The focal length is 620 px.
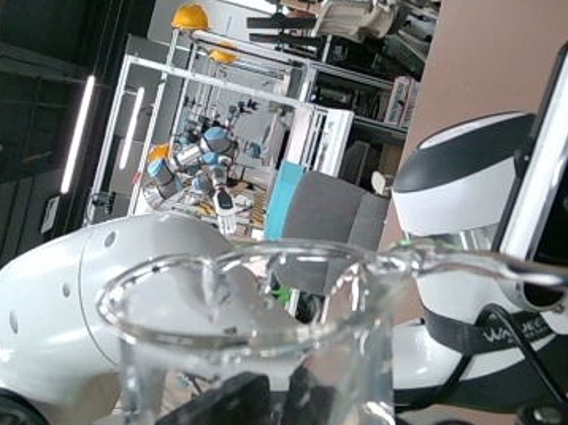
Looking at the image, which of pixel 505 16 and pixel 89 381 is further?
pixel 505 16

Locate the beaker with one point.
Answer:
(257, 376)

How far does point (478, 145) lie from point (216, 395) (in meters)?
0.197

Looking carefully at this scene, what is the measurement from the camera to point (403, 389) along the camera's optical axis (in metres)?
0.343

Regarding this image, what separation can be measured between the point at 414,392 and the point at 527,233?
0.552ft

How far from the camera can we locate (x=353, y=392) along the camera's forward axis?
0.343ft

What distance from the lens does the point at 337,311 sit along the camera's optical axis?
12.3cm

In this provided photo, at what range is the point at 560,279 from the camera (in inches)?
7.74

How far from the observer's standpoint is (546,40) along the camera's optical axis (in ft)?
2.358

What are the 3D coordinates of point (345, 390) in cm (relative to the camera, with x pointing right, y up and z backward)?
(1.0, -2.9, -10.4)

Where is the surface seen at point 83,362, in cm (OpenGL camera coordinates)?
(-12.9, -9.6, -41.7)

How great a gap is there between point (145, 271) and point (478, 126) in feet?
0.610

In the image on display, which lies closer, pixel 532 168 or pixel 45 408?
pixel 532 168

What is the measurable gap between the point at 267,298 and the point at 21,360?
35.0cm

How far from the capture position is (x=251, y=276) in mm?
133

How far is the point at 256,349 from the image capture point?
9.5 cm

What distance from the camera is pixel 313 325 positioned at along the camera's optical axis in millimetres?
97

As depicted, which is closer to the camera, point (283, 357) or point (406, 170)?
point (283, 357)
